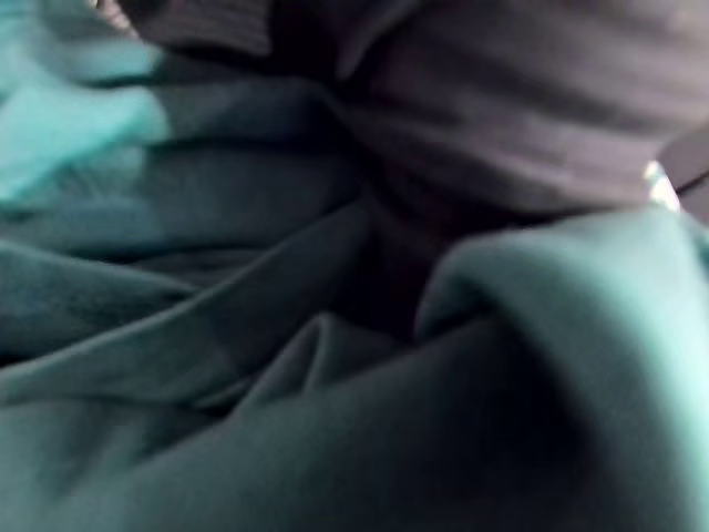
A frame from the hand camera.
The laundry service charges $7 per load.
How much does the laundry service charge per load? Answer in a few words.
$7 per load

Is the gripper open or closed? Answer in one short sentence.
No gripper can be clearly made out in the photo, so it's not possible to tell.

Which one is farther, camera-wise: the surface at [575, 134] or the cloth near [278, 421]?
the surface at [575, 134]

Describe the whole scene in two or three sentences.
The photo is a blurry close-up of soft, folded teal fabric that fills most of the view. A dark grey, ribbed-looking material lies across the top, with deep shadow where the two meet. Brighter light falls on the fabric at the left and right edges.

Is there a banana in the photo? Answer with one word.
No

